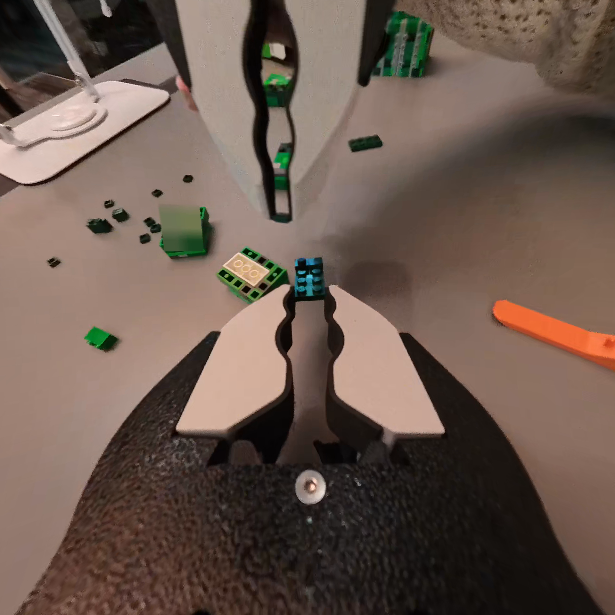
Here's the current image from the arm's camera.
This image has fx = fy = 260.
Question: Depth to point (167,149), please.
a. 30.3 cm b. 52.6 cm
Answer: a. 30.3 cm

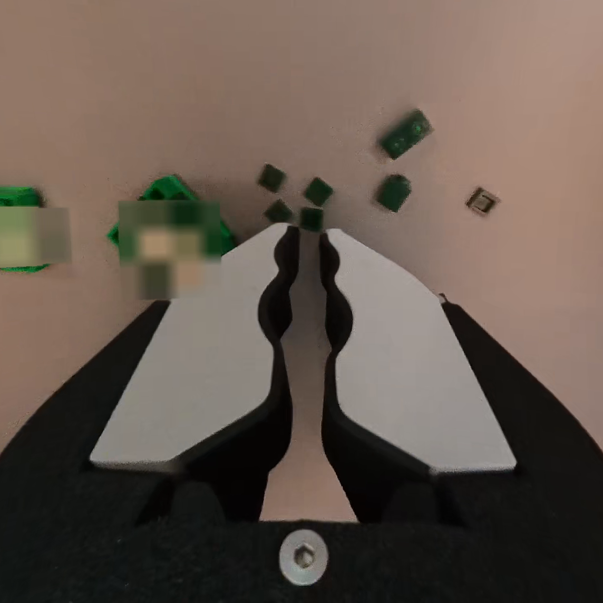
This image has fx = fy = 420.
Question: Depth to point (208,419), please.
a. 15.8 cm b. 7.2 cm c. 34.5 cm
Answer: b. 7.2 cm

